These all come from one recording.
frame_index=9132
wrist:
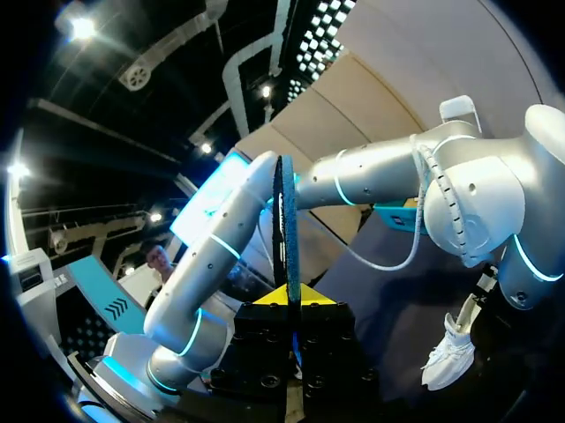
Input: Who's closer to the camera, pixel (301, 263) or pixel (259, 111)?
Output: Pretty sure it's pixel (301, 263).
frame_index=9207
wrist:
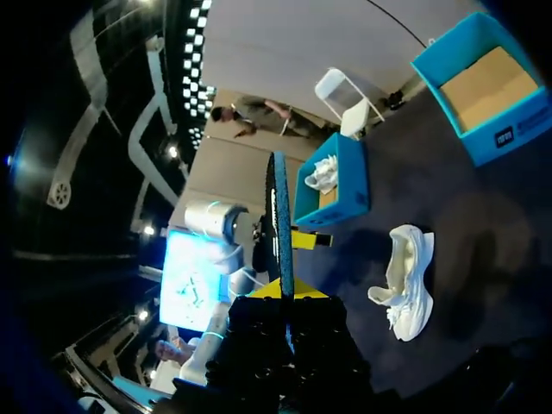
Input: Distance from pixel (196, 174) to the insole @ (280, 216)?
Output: Estimated: 2.57 m.
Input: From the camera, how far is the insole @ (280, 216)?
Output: About 0.09 m from the camera.
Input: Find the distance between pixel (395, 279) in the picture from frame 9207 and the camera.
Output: That's 0.35 m.
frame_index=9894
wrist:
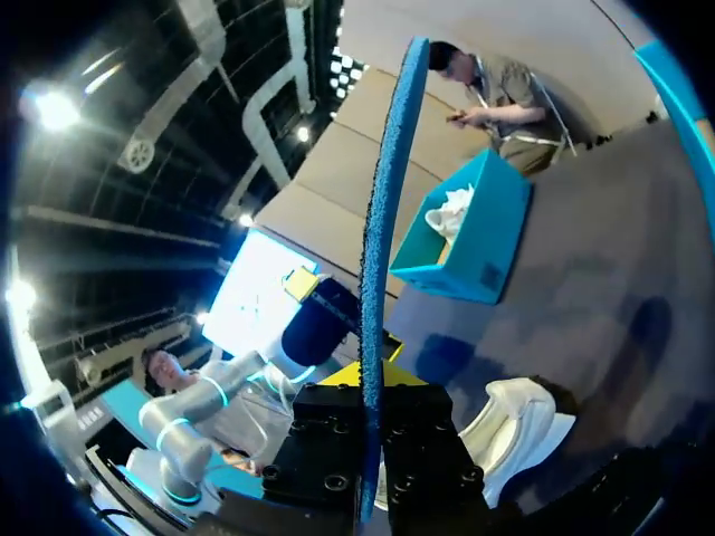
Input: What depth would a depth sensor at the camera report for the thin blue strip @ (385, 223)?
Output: 0.07 m from the camera.
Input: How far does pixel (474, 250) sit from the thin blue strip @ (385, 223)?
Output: About 0.37 m apart.
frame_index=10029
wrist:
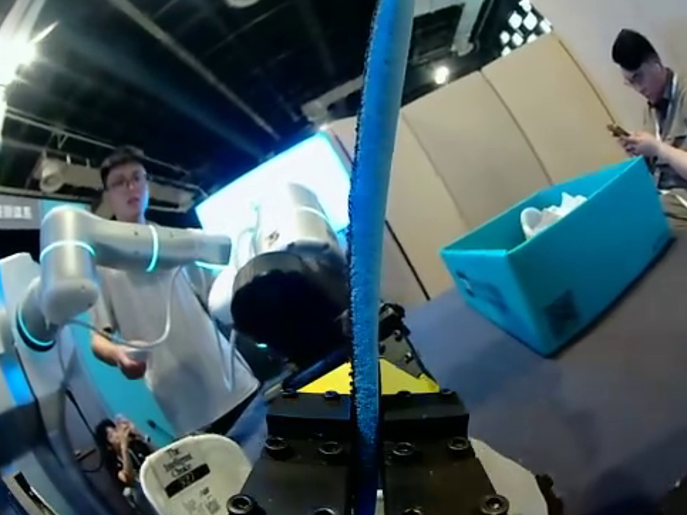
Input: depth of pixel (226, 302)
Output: Estimated at 0.36 m.
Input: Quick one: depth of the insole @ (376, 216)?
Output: Looks like 0.07 m.
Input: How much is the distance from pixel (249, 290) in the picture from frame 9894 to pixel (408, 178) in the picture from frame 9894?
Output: I get 1.90 m.
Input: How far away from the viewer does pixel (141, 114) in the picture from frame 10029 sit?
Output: About 3.46 m.
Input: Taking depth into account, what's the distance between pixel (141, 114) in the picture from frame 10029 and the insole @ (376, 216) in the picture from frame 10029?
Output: I'd say 5.12 m.
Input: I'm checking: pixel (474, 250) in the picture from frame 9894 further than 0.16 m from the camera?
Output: Yes
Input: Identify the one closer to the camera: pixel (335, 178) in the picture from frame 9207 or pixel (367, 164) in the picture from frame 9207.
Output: Pixel (367, 164) in the picture from frame 9207 is closer to the camera.
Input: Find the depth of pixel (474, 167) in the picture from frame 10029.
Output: Somewhere near 2.10 m.
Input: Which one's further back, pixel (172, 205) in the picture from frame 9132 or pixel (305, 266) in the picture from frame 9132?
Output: I think pixel (172, 205) in the picture from frame 9132.
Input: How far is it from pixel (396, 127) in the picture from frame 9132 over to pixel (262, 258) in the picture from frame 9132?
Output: Somewhere around 2.59 m.
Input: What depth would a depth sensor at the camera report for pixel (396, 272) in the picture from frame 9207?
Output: 0.36 m.
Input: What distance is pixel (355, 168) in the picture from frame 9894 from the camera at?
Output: About 2.26 m.
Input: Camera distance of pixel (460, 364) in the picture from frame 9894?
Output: Pixel (460, 364) in the picture from frame 9894 sits about 0.42 m away.
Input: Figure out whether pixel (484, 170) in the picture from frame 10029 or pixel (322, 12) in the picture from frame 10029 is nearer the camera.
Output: Pixel (484, 170) in the picture from frame 10029 is the nearer one.
